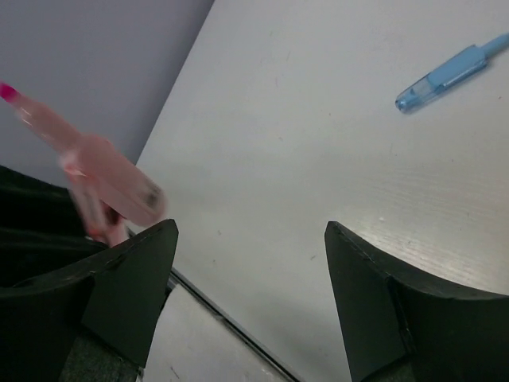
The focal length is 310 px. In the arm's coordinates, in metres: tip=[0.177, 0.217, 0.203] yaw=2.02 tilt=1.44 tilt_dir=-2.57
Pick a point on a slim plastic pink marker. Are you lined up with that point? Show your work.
Slim plastic pink marker: at (110, 190)
Going straight down, the gripper lands at: (398, 290)
Gap right in the picture: about -0.028 m
Gap up in the picture: about 0.007 m
Picture right, in the arm's axes = (cos(yaw), sin(yaw)) = (cos(2.02), sin(2.02)) = (-0.434, 0.901)
Picture up, in the arm's axes = (-sin(yaw), cos(yaw)) = (-0.901, -0.434)
Move = gap right * picture right + gap up * picture up = -0.028 * (-0.434, 0.901) + 0.007 * (-0.901, -0.434) = (0.006, -0.028) m
Goal = tip + move = (0.177, 0.217) + (0.006, -0.028) = (0.183, 0.189) m
Length of the move = sqrt(0.006^2 + (-0.028)^2) = 0.029 m
Lined up (within 0.02 m)? 0.029 >= 0.02, so no
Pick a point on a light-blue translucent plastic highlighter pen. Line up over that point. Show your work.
Light-blue translucent plastic highlighter pen: at (469, 61)
Going straight down, the gripper lands at: (398, 290)
Gap right in the picture: about 0.112 m
Gap up in the picture: about 0.186 m
Picture right, in the arm's axes = (cos(yaw), sin(yaw)) = (cos(2.02), sin(2.02)) = (-0.434, 0.901)
Picture up, in the arm's axes = (-sin(yaw), cos(yaw)) = (-0.901, -0.434)
Move = gap right * picture right + gap up * picture up = 0.112 * (-0.434, 0.901) + 0.186 * (-0.901, -0.434) = (-0.216, 0.020) m
Goal = tip + move = (0.177, 0.217) + (-0.216, 0.020) = (-0.039, 0.237) m
Length of the move = sqrt((-0.216)^2 + 0.020^2) = 0.217 m
Lined up before the move (within 0.02 m)? 0.217 >= 0.02, so no
